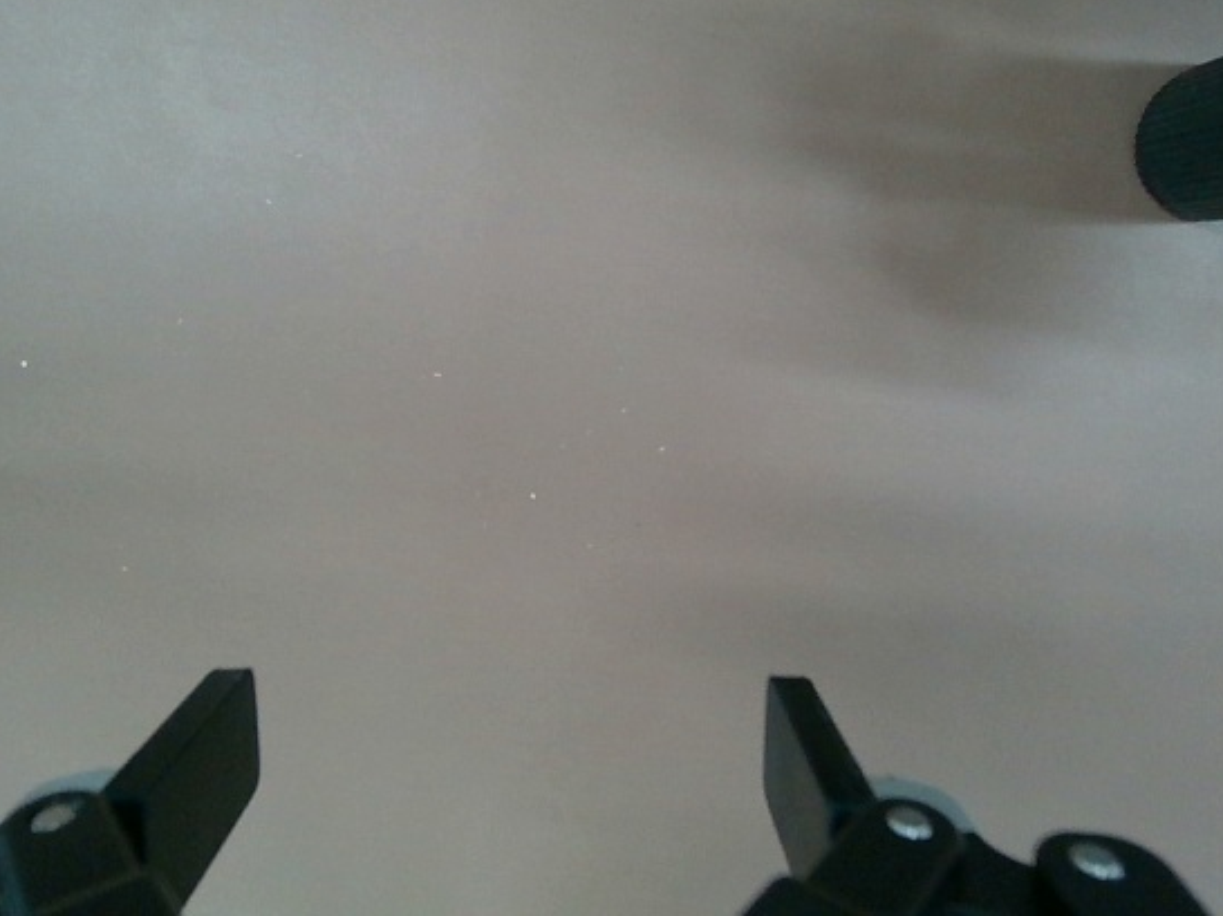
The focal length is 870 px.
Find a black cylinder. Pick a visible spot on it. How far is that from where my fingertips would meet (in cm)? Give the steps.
Where the fingertips would meet: at (519, 697), depth ≈ 16.4 cm
Black cylinder: at (1210, 144), depth ≈ 45.1 cm
Forward = object depth - fingertip depth = 45.1 - 16.4 = 28.7 cm
Right of the fingertips ≈ 34.4 cm
Down from the fingertips ≈ -18.5 cm
Total distance = √(forward² + right² + down²) = √(28.7² + 34.4² + (-18.5)²) = 48.5 cm
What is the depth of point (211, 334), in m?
0.547
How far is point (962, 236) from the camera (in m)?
0.537
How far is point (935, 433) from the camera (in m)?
0.553
